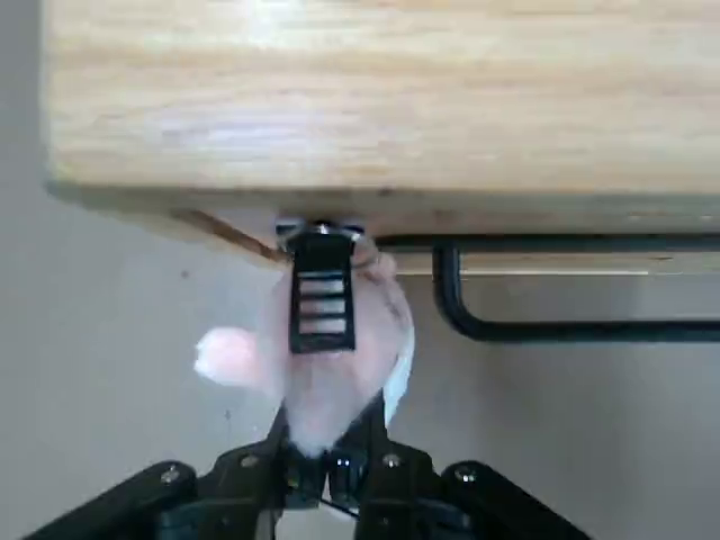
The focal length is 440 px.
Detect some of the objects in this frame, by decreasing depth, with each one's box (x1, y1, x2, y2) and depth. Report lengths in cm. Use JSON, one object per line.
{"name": "black metal bar", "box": [432, 244, 720, 343], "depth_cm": 14.1}
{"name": "black metal bar", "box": [376, 233, 720, 253], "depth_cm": 13.7}

